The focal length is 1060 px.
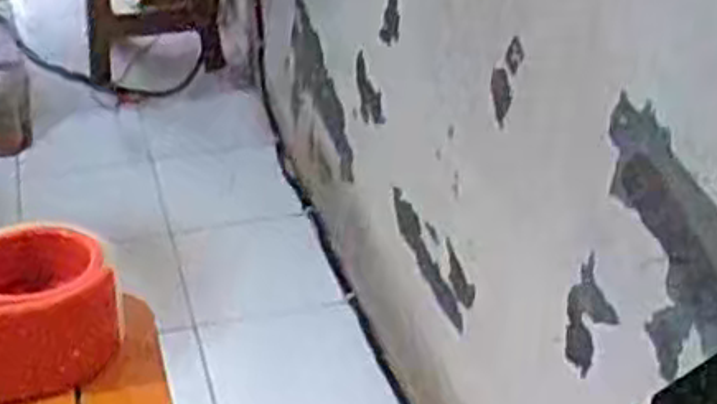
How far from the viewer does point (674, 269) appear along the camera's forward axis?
0.903 meters

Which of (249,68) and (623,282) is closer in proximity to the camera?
(623,282)

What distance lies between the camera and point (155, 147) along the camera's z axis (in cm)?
289.8

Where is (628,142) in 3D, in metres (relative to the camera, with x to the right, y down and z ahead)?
(0.223, -0.049, 0.929)

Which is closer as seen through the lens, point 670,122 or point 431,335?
point 670,122

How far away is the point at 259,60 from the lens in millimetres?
2780

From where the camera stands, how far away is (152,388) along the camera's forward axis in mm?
585

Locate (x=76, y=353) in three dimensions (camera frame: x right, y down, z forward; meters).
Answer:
(-0.152, 0.082, 0.560)

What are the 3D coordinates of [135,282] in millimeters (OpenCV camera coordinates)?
(-481, 175, 2254)

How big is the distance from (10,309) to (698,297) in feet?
1.827

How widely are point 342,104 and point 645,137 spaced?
112.5 cm

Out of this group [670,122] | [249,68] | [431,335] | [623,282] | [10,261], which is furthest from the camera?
[249,68]

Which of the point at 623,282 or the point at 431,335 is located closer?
the point at 623,282

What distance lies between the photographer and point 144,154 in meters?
2.891

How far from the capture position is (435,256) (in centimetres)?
151.4

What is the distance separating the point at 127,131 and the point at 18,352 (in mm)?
2402

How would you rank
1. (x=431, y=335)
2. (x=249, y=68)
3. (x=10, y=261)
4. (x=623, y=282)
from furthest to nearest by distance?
(x=249, y=68)
(x=431, y=335)
(x=623, y=282)
(x=10, y=261)

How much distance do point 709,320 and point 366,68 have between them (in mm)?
968

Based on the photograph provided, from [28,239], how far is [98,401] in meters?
0.112

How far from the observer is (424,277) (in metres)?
1.556

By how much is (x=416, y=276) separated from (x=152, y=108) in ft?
4.840

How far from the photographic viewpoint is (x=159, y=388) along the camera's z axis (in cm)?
58.8

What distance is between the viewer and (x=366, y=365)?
1.761 meters
